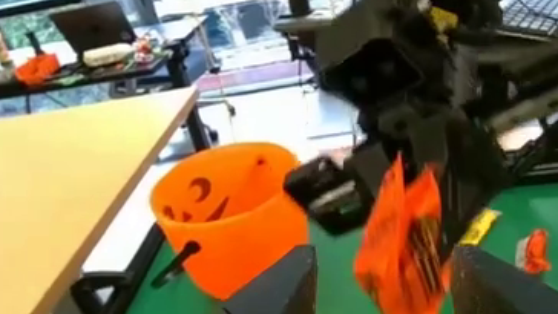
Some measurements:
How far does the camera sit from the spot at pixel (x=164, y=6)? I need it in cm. Roughly 334.0 centimeters.
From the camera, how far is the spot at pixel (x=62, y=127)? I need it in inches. Roughly 46.4 inches.
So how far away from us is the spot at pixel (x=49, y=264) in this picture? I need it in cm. Roughly 69.3 centimeters.
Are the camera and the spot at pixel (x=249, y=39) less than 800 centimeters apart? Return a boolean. True
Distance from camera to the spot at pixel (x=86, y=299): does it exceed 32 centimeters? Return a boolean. True
